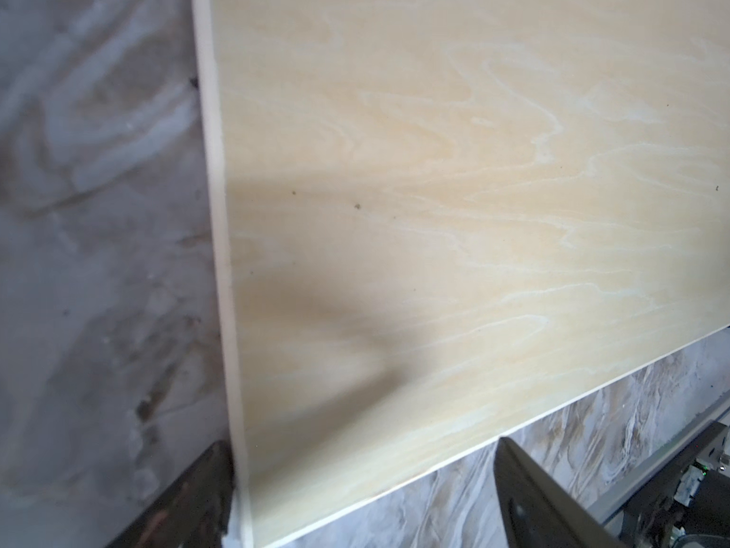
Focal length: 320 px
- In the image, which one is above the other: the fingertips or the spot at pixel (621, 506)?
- the fingertips
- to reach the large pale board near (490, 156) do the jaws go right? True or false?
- true
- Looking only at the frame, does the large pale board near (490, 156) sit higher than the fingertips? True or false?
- true
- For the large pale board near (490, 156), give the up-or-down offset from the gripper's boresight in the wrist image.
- up 71 mm
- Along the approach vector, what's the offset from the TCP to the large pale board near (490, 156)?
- ~55 mm
